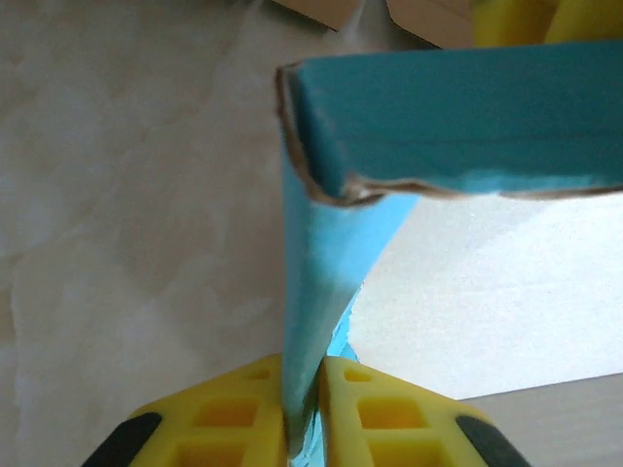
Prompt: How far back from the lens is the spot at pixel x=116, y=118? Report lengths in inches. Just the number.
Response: 6.3

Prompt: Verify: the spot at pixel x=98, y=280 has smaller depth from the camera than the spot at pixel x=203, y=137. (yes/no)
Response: Yes

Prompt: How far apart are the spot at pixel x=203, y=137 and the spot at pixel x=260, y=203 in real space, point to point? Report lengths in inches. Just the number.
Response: 1.5

